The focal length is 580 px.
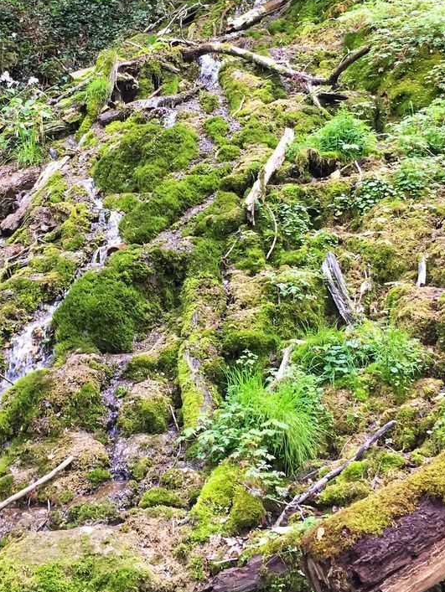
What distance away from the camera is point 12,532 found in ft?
14.3

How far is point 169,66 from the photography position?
9.79m

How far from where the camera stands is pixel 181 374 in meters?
4.91

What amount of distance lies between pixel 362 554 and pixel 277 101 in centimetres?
667

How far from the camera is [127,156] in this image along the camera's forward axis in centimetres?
773

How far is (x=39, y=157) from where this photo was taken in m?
9.01

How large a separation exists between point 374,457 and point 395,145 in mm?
3840

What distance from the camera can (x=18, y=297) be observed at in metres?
6.23

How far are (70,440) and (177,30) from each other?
10.1 m

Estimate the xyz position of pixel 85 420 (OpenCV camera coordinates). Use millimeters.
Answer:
(-1194, 1052, 5055)

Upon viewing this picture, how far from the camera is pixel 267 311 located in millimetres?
5040

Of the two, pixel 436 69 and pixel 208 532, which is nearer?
pixel 208 532

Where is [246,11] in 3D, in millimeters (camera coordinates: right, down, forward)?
(542, -6234, 11953)

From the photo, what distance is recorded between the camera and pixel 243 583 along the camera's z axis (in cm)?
341

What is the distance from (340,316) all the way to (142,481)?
2037mm

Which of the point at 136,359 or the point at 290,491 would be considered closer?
the point at 290,491

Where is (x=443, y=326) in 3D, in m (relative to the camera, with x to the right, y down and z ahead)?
(1.51, 0.18, 4.19)

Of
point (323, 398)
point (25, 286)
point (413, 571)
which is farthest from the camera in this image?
point (25, 286)

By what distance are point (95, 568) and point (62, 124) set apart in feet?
25.3

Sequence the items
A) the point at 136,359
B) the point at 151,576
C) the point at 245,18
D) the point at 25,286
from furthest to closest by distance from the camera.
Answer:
the point at 245,18 > the point at 25,286 > the point at 136,359 > the point at 151,576

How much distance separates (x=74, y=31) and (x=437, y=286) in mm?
11395

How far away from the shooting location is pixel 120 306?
574cm

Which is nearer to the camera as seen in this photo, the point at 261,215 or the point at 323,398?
the point at 323,398
